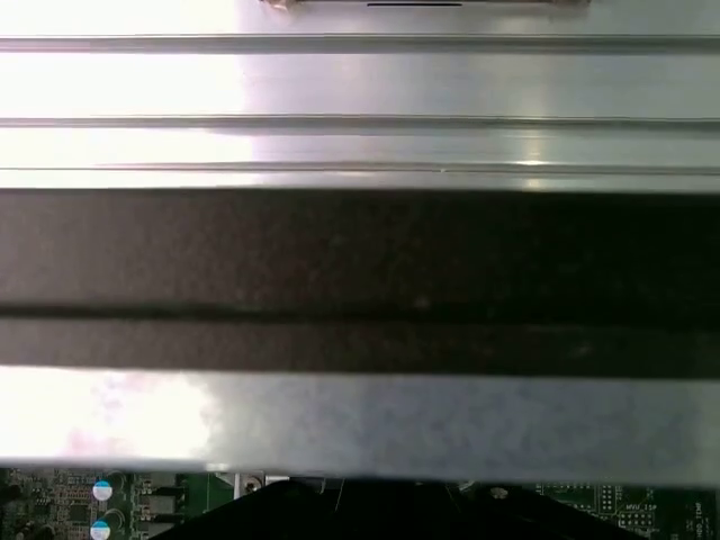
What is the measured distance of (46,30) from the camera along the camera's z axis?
0.213 m

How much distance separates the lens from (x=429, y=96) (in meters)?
0.206

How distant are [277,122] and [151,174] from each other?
65 mm

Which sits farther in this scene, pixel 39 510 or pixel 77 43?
pixel 77 43

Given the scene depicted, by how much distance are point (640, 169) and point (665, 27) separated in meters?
0.066

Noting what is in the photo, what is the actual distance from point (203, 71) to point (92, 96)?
5.4cm

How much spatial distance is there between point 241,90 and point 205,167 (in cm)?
4.0

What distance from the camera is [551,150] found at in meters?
0.204

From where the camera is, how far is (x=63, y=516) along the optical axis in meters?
0.176

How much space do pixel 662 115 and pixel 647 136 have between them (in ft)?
0.037

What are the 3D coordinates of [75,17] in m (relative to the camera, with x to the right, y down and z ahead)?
(-0.136, -0.124, 0.213)

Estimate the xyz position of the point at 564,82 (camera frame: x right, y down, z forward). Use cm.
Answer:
(9.5, -8.9, 20.4)

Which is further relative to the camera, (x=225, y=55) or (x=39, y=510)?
(x=225, y=55)

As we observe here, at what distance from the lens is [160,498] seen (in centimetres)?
16.9

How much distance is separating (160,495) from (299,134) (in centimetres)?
16.4

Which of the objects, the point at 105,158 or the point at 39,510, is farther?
the point at 105,158

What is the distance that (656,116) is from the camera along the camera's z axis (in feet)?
0.663

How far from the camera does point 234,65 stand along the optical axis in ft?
0.688

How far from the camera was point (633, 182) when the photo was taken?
0.203 meters

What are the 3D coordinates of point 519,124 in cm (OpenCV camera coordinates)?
(7.5, -7.0, 20.5)

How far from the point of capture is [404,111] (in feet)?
0.676
